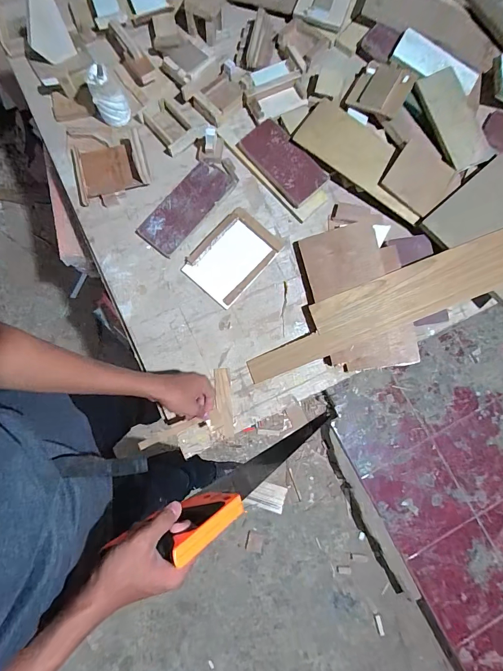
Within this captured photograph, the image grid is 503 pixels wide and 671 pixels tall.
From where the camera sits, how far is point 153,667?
1218 mm

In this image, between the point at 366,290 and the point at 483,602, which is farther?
the point at 483,602

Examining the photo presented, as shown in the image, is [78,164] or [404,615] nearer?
[78,164]

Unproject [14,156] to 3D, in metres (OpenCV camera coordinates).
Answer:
(-1.080, -0.817, 1.566)

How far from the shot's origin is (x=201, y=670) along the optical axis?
121.2cm

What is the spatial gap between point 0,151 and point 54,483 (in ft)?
5.992

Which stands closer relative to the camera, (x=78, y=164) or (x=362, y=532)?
(x=78, y=164)

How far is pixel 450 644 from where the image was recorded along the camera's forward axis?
1.138 metres

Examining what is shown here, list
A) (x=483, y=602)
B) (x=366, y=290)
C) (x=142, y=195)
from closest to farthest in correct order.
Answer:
1. (x=366, y=290)
2. (x=142, y=195)
3. (x=483, y=602)

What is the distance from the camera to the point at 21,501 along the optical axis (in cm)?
31.3

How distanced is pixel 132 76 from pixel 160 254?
0.459 metres

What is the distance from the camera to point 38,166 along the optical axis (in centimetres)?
155.6

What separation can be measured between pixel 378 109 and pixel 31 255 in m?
1.545

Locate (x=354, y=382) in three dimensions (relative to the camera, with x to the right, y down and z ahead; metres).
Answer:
(0.389, 0.176, 1.295)

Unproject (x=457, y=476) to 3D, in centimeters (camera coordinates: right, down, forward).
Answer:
(74.6, 51.3, 124.5)

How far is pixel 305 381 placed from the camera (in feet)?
2.310

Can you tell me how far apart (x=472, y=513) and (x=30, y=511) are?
4.668 feet

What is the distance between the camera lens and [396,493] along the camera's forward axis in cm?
123.7

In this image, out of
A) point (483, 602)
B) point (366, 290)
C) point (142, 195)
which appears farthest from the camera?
point (483, 602)

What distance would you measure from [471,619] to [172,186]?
164.8 centimetres

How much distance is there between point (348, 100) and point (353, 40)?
0.532ft

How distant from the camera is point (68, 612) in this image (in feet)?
1.100

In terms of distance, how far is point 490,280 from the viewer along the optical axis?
0.668 meters
